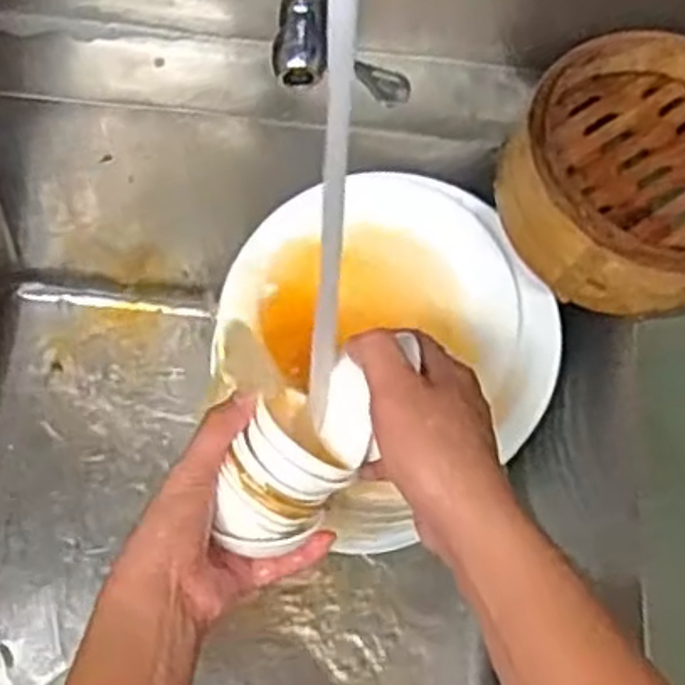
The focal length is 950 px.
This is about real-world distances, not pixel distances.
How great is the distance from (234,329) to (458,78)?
289 mm

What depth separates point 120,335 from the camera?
2.974 ft

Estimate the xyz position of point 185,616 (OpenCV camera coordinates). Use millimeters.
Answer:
(-82, 145, 488)

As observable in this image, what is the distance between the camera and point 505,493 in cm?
46.6

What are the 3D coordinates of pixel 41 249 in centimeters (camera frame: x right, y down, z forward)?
(-30.5, -9.5, 93.7)

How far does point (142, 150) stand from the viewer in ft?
2.967

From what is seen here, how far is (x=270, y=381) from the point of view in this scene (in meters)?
0.547

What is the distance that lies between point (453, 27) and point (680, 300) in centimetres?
24.1

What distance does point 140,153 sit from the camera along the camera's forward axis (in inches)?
35.61

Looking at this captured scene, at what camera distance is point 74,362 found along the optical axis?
893 mm

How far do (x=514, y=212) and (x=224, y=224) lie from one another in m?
0.326

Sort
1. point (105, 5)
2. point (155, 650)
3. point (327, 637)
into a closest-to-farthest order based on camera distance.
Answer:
point (155, 650) < point (105, 5) < point (327, 637)

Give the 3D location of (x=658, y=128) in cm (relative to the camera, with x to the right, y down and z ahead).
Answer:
(19.8, -13.5, 67.0)

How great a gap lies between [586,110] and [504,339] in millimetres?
156

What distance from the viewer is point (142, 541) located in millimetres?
493

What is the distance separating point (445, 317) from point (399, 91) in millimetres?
184

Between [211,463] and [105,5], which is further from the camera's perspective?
[105,5]

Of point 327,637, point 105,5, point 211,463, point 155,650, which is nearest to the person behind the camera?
point 155,650

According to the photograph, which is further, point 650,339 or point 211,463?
point 650,339

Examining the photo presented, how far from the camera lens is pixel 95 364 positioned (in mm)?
896

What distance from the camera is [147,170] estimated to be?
906 millimetres

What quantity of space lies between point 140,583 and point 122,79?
38.1 centimetres

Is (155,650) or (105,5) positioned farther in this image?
(105,5)
